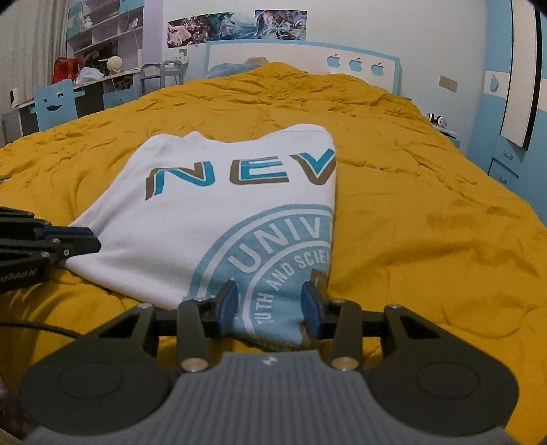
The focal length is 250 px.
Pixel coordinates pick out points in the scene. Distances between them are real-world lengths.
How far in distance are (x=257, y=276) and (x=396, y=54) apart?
2.134 metres

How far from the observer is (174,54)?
5.844 ft

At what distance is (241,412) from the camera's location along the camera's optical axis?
4.2 cm

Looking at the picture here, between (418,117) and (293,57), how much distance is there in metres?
1.070

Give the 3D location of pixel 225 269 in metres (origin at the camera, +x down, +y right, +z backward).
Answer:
(0.021, -0.025, -0.137)

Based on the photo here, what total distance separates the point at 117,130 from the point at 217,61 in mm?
1660

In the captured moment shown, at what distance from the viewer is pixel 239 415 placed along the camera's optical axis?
1.62 inches

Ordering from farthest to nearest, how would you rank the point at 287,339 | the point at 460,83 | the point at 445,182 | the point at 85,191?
the point at 460,83 > the point at 445,182 > the point at 85,191 > the point at 287,339

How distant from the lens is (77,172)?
0.265 m

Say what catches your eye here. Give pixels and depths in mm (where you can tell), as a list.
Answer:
- shirt (212,223)
- bedspread (427,223)
- blue wardrobe (506,137)
- white headboard (308,58): 1603 mm

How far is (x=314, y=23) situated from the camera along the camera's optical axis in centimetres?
146.3

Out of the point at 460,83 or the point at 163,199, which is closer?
the point at 163,199

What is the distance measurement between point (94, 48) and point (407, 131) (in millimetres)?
2983

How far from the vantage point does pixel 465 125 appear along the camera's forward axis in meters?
1.553

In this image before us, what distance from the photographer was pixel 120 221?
16.8 centimetres

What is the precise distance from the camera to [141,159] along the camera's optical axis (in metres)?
0.249

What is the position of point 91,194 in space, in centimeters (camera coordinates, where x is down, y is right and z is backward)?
(-4.0, -19.8, -22.9)

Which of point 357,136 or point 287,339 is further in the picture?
point 357,136
